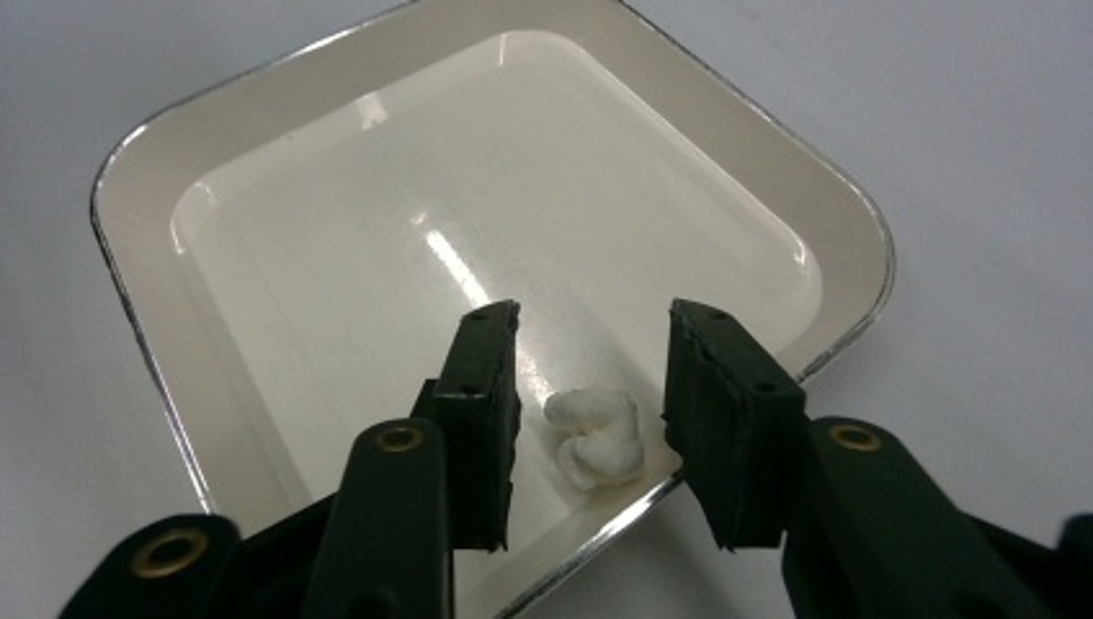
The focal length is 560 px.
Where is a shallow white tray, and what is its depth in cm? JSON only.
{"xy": [491, 150], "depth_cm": 15.9}
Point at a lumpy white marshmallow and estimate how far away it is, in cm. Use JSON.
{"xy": [594, 413], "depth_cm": 10.3}
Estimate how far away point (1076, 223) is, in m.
0.14
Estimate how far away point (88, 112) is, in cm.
17.2
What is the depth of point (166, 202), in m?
0.15
